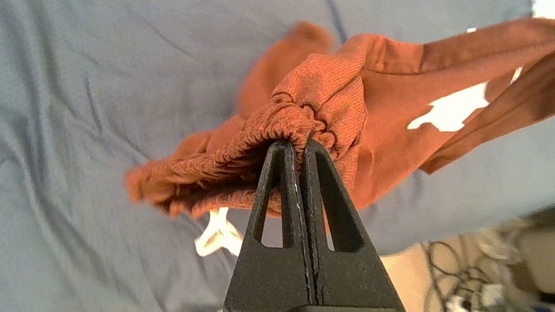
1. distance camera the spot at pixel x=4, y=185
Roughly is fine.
35 centimeters
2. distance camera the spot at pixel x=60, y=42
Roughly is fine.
42 centimeters
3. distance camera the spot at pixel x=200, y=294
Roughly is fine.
41 centimeters
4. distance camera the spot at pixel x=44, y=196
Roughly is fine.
35 centimeters
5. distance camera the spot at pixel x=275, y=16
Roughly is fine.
56 centimeters
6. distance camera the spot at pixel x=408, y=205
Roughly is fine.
61 centimeters
